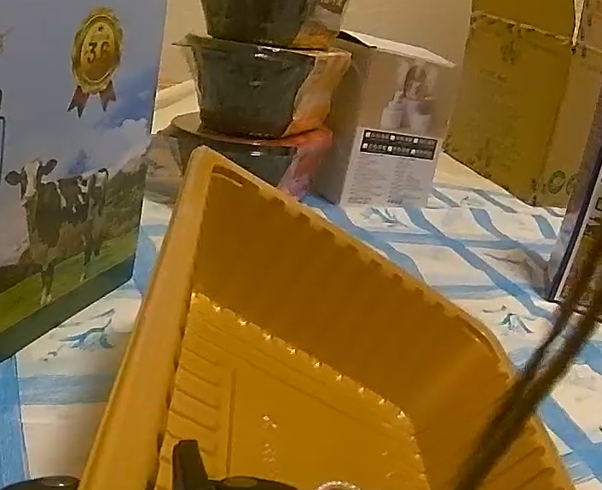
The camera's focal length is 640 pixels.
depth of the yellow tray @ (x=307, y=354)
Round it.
about 34 cm
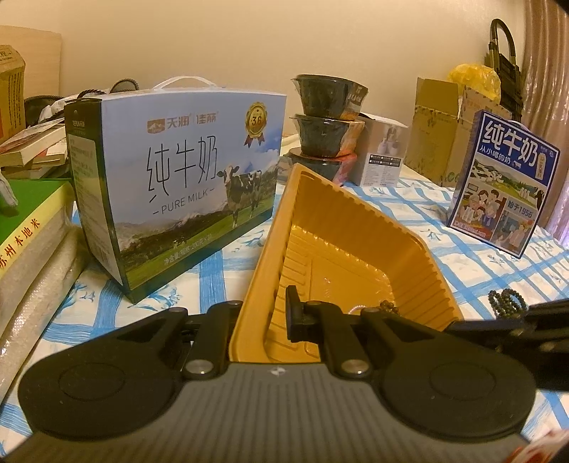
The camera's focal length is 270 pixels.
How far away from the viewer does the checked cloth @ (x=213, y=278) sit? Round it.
about 29 cm
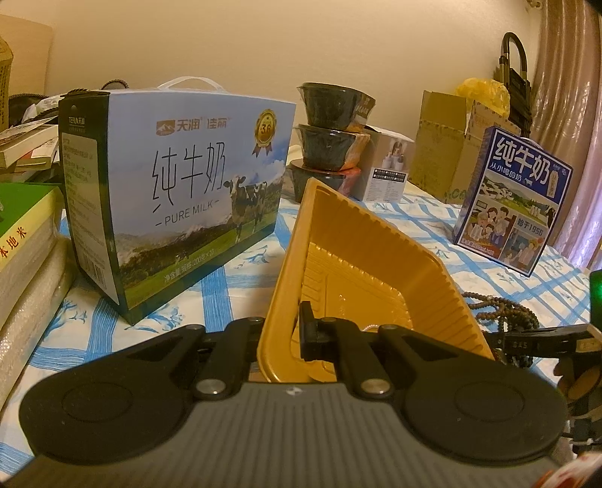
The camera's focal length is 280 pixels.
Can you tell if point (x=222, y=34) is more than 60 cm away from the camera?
yes
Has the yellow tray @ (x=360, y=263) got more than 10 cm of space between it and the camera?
yes
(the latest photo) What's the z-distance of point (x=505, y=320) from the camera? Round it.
about 32 cm
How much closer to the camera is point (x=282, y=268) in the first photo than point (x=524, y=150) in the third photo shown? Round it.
8 cm
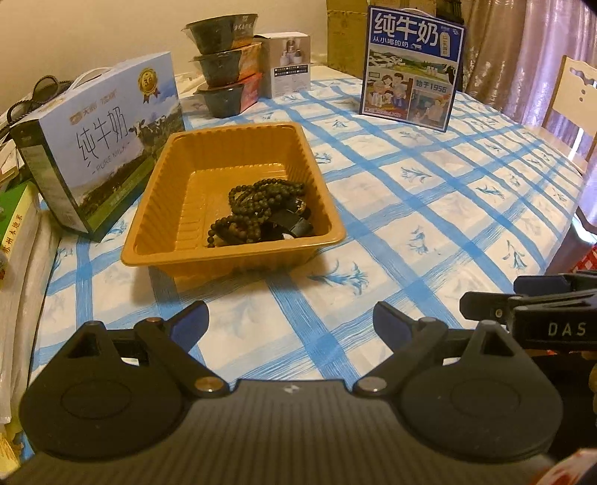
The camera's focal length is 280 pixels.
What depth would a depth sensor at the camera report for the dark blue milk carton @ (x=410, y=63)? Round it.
about 49 cm
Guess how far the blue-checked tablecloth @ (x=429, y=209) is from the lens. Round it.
about 36 cm
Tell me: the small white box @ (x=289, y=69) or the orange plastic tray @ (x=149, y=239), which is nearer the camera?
the orange plastic tray
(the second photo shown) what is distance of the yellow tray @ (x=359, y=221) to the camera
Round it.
about 32 cm
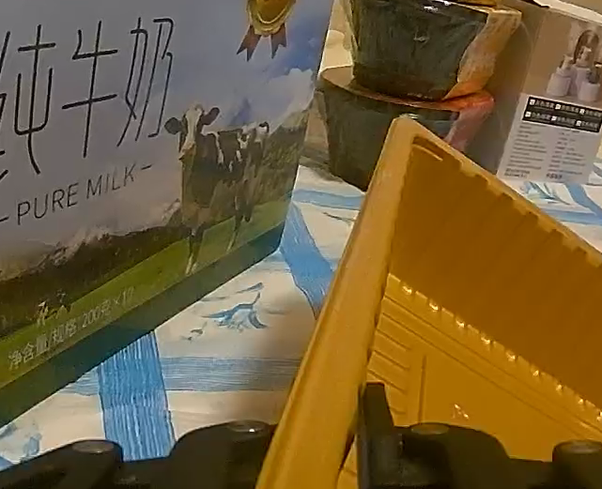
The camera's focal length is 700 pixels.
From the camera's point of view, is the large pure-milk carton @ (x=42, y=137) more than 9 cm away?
yes
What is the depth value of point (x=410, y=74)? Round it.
about 55 cm
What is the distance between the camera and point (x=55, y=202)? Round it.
about 24 cm
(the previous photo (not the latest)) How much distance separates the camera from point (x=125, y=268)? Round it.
about 29 cm
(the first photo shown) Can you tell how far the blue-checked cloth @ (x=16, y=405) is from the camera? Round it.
about 28 cm
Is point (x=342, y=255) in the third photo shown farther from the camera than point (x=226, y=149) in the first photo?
no
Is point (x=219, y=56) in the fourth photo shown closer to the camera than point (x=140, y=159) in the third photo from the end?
no
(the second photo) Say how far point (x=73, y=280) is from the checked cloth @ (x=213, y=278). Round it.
about 17 cm
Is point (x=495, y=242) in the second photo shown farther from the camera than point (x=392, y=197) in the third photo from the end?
no
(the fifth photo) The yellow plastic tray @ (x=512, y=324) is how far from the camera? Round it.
about 33 cm
